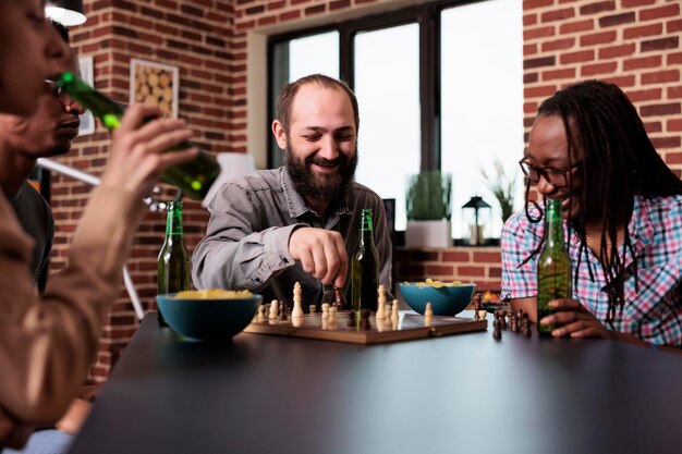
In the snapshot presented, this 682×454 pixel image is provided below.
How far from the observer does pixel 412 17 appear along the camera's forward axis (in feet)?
14.4

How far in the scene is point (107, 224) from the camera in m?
0.68

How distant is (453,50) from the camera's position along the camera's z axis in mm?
4297

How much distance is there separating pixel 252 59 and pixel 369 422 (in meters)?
4.56

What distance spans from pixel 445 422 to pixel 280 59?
4.60 metres

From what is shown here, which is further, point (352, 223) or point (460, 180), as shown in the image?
point (460, 180)

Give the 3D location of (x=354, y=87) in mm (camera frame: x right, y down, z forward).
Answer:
(86, -876, 4688)

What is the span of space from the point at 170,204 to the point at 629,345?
0.90 m

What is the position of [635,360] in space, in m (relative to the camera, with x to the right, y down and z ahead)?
(0.42, 0.19, 1.08)

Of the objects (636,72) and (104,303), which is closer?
(104,303)

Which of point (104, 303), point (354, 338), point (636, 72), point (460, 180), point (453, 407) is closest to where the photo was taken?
point (104, 303)

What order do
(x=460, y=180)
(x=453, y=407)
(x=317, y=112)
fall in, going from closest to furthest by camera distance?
(x=453, y=407), (x=317, y=112), (x=460, y=180)

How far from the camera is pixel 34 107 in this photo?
690mm

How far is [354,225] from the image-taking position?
87.5 inches

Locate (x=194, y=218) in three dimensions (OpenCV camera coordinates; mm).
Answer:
(-939, -56, 4785)

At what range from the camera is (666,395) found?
2.77 ft

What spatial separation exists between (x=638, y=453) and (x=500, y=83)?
364 cm

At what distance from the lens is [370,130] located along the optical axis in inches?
181

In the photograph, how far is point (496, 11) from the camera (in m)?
4.11

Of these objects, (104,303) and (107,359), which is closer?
(104,303)

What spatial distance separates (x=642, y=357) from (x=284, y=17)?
13.4ft

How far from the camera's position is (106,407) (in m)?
0.79

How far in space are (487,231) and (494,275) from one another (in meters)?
0.26
